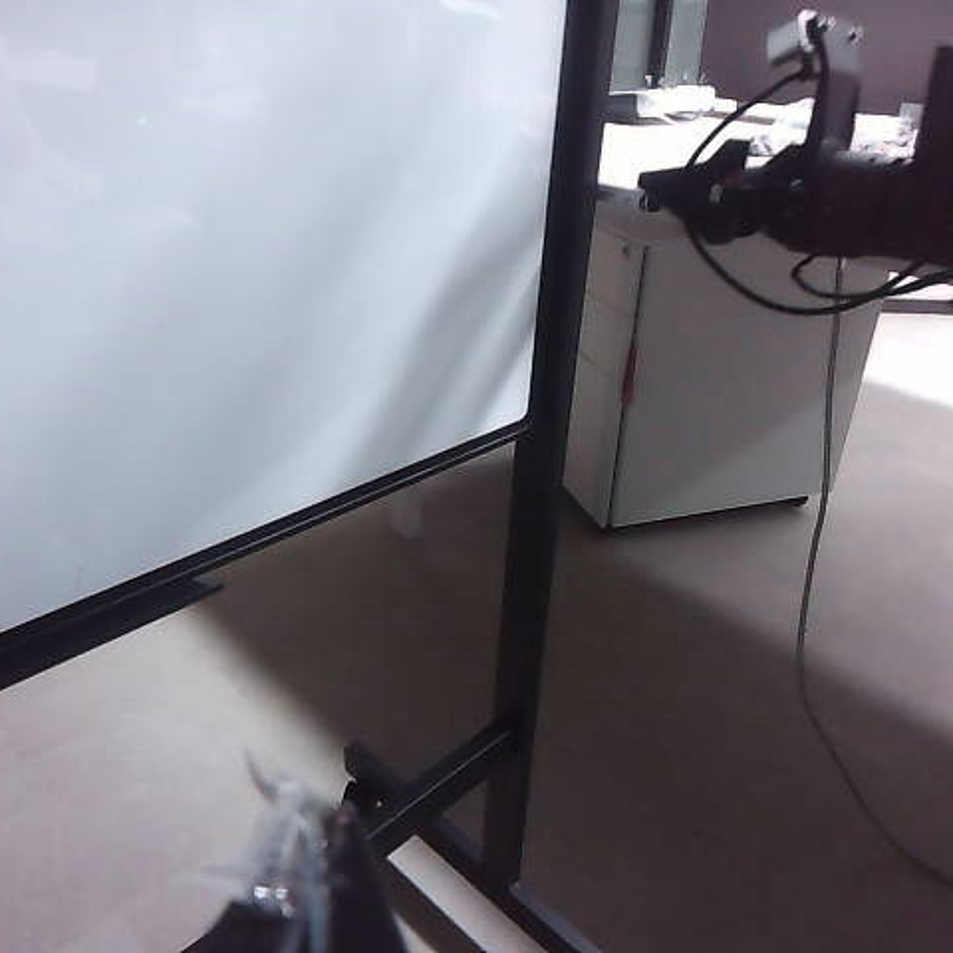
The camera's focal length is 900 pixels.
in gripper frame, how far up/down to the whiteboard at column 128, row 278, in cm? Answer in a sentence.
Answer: The up/down move of the end effector in its own frame that lines it up with the whiteboard at column 128, row 278 is 5 cm down.
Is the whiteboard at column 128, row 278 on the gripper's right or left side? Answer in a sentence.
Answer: To reach the whiteboard at column 128, row 278, the hand has to go left.
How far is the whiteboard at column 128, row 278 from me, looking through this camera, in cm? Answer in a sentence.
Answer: The scene depth at the whiteboard at column 128, row 278 is 45 cm.
